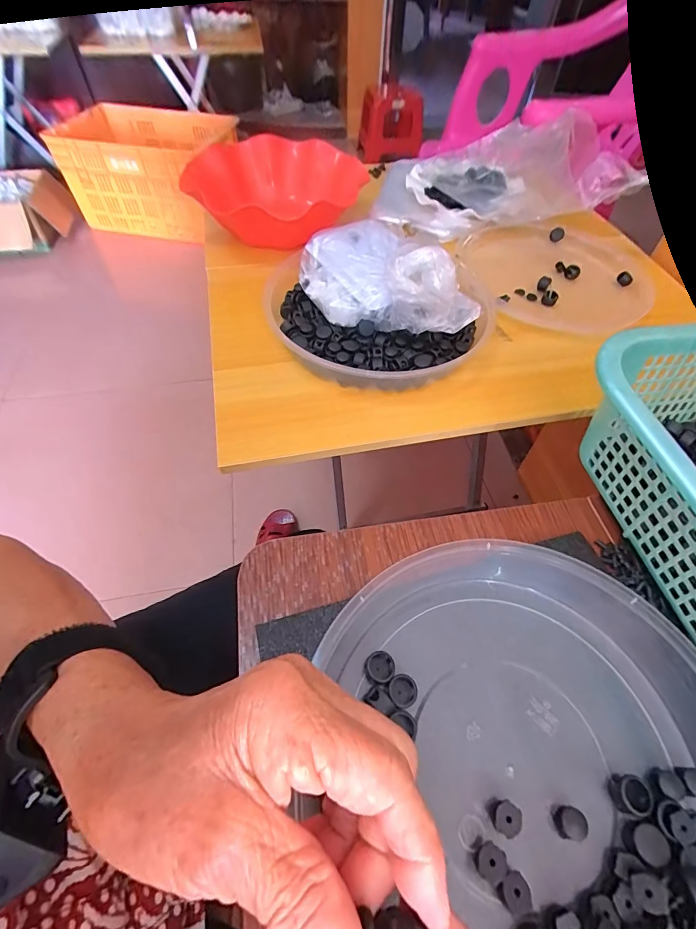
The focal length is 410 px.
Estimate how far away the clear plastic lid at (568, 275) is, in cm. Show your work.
Edge pixels: (460, 258), (654, 297)
Actual span ≈ 25.2 cm
Span in pixels = sqrt((654 - 460)^2 + (297 - 258)^2) = 198 px
Distance from the camera = focal length * actual span / span in pixels = 410 * 25.2 / 198 = 52.2 cm
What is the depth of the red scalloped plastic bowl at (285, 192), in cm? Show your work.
Edge pixels: (180, 179), (369, 179)
Actual span ≈ 26.8 cm
Span in pixels = 369 - 180 = 189 px
Distance from the camera = focal length * actual span / span in pixels = 410 * 26.8 / 189 = 58.1 cm
